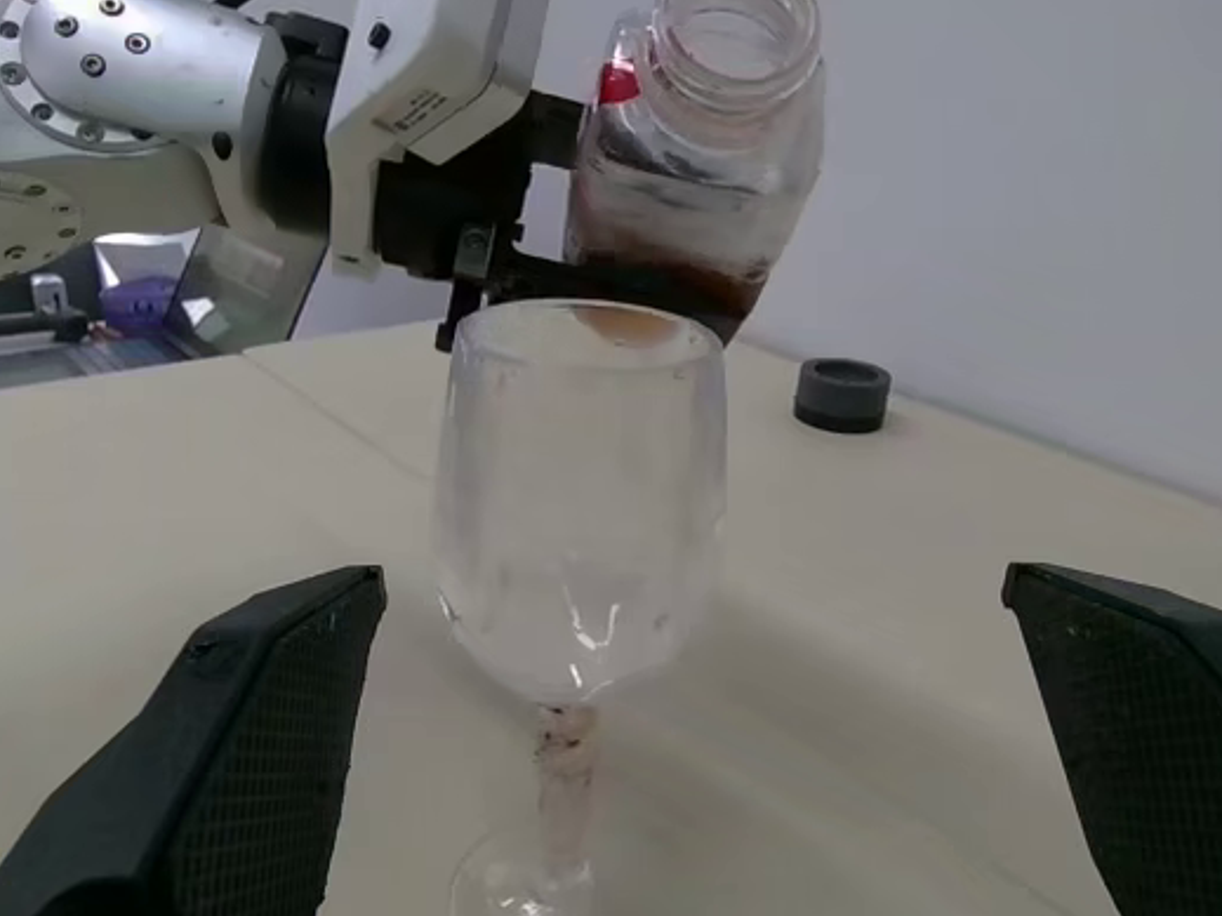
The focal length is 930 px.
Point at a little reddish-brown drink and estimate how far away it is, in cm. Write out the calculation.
Location: (662, 248)
Opposite edges: (598, 85), (820, 157)
Apparent size = sqrt((820 - 598)**2 + (157 - 85)**2) = 233 px
Real size ~ 5.1 cm
Depth = focal length * real size / apparent size = 930 * 5.1 / 233 = 20.4 cm
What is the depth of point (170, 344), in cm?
103.9
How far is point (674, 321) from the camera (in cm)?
18.8
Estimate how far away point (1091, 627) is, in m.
0.086
